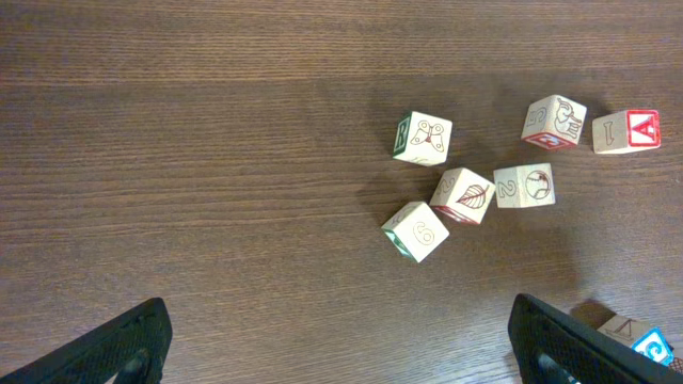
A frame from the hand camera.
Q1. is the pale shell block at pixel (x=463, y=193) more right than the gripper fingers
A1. yes

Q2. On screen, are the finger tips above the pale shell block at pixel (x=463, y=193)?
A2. no

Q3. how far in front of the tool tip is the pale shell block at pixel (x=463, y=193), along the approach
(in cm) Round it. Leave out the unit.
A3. 15

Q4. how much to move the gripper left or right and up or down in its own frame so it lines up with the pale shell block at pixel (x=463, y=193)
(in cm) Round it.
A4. right by 8 / down by 3

